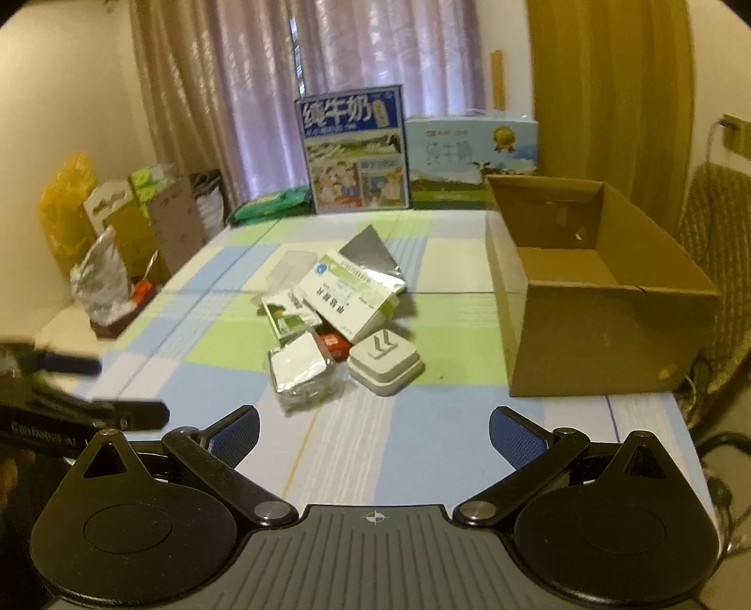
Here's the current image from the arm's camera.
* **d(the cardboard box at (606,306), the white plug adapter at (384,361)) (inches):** 9
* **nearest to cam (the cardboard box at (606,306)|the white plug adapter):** cardboard box
